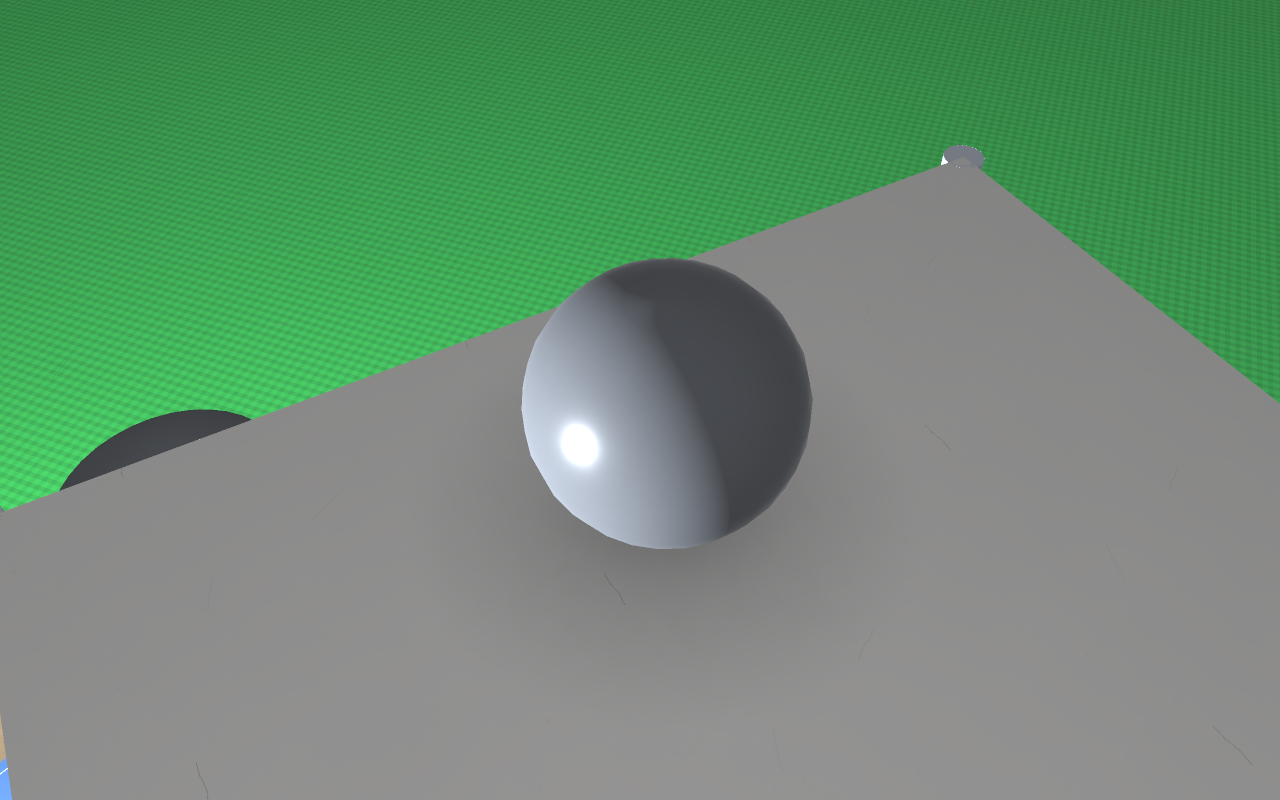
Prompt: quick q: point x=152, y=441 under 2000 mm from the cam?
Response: Yes

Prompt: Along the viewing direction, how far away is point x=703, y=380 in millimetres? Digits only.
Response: 210

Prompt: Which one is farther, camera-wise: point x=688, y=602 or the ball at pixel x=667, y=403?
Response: point x=688, y=602

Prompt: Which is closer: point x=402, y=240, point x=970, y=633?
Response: point x=970, y=633

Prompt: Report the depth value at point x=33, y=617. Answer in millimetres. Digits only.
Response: 245

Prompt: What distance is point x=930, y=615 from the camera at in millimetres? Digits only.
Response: 243

